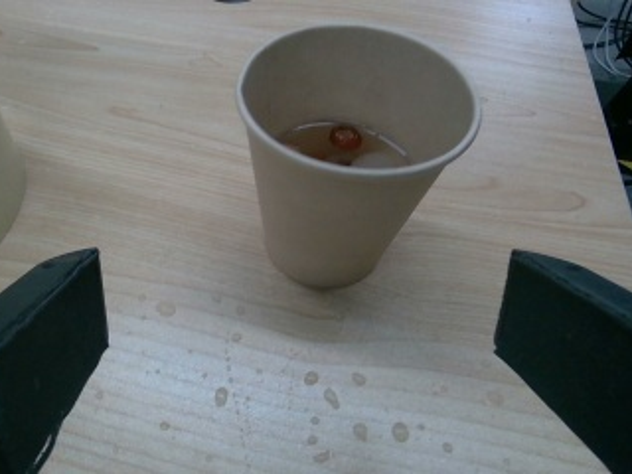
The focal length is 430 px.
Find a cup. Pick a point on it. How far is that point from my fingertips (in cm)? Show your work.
Where the fingertips would meet: at (295, 262), depth ~ 11.2 cm
Cup: at (356, 74), depth ~ 16.5 cm
Ahead = object depth - fingertip depth = 16.5 - 11.2 = 5.3 cm
Right of the fingertips ~ 2.8 cm
Down from the fingertips ~ -6.9 cm
Distance = sqrt(ahead**2 + right**2 + down**2) = sqrt(5.3**2 + 2.8**2 + (-6.9)**2) = 9.1 cm
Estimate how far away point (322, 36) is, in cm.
15.5
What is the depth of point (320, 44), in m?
0.156
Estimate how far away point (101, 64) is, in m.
0.273
